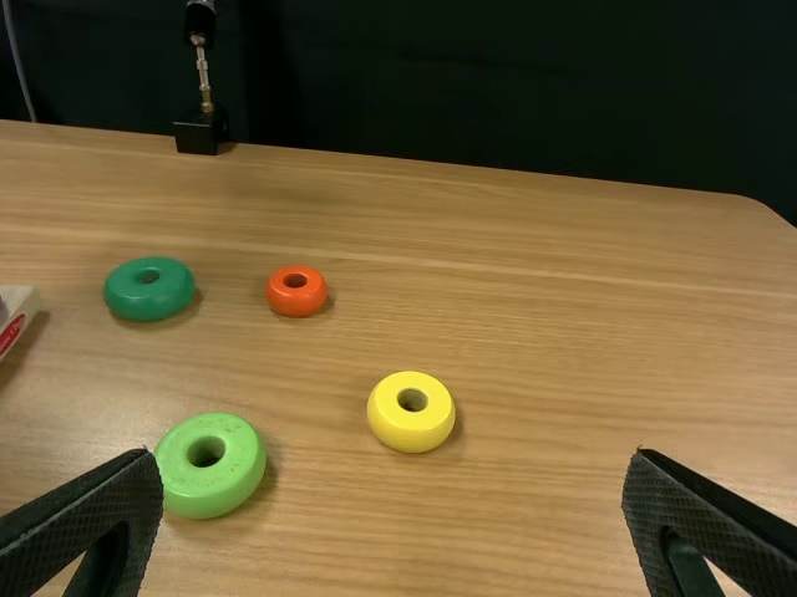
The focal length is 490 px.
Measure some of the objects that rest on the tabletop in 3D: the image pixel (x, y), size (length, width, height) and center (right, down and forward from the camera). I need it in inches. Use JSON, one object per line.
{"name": "yellow ring", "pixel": [409, 411], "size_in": [1.8, 1.7, 0.8], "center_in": [0.2, 2.6, 10.7]}

